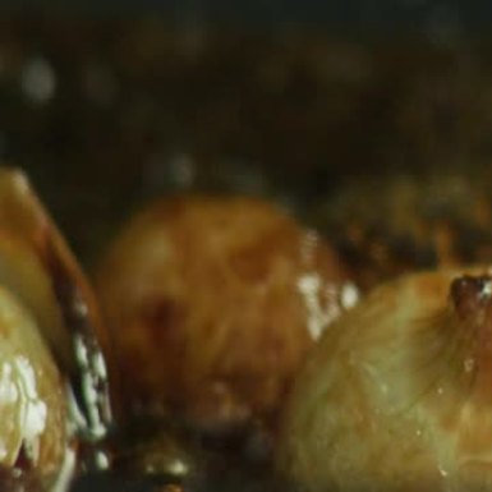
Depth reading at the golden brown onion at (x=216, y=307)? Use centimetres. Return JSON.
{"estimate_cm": 31.2}

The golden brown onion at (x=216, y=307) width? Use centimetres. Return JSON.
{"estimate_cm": 2.8}

